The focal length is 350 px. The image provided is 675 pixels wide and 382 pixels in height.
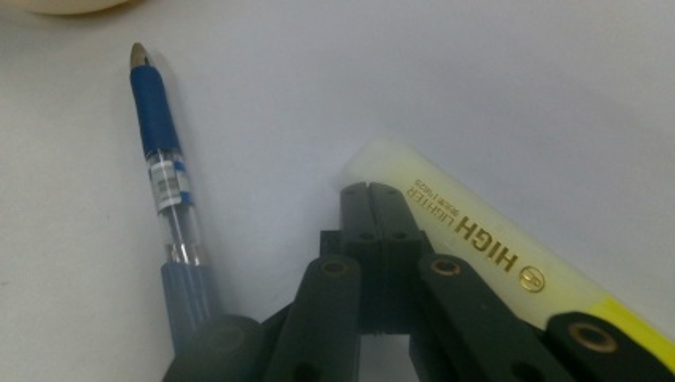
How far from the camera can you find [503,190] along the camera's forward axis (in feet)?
0.399

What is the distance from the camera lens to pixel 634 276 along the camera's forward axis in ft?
0.363

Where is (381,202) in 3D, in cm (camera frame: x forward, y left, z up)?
(8.9, -1.1, -0.3)

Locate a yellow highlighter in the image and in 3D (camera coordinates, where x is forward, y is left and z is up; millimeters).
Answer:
(478,239), at (91, -37, -13)

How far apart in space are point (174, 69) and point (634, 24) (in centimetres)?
19.6

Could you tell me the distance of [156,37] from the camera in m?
0.148

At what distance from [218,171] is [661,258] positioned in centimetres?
15.2

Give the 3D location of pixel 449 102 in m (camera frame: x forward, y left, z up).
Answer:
(0.135, -0.044, 0.034)

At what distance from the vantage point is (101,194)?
12.1 cm

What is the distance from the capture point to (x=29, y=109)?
0.134 m

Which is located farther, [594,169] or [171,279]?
[594,169]

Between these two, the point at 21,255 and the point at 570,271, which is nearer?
the point at 570,271

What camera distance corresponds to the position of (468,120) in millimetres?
132

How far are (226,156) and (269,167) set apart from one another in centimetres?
1.7

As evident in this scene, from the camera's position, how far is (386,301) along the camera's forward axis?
0.075m

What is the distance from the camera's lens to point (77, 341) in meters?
0.104

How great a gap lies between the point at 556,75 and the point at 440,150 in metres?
0.061

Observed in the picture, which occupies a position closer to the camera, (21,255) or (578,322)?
(578,322)

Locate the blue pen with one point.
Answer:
(163, 159)
